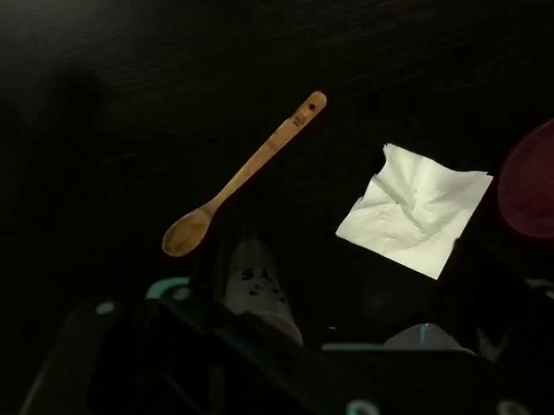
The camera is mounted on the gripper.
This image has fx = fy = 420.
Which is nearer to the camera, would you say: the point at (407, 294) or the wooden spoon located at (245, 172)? wooden spoon located at (245, 172)
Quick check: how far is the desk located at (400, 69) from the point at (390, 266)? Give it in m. 0.287
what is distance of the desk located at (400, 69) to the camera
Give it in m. 0.509
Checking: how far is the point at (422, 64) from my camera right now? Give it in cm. 50.8
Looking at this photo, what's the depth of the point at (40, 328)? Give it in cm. 65.1
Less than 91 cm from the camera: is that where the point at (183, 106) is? yes
